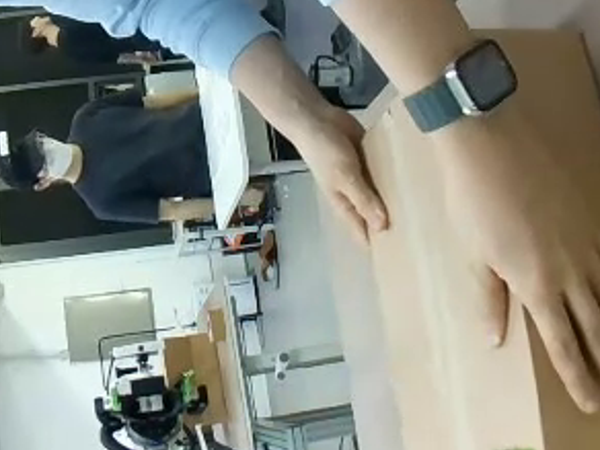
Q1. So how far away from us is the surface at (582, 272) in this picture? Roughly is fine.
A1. 43 centimeters

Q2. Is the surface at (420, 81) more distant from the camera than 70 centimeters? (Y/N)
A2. N

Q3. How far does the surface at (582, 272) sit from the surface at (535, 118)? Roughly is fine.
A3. 10 centimeters

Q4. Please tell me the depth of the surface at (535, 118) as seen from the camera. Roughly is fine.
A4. 47 centimeters

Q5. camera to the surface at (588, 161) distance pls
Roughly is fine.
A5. 48 centimeters

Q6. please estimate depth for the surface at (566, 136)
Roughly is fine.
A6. 47 centimeters

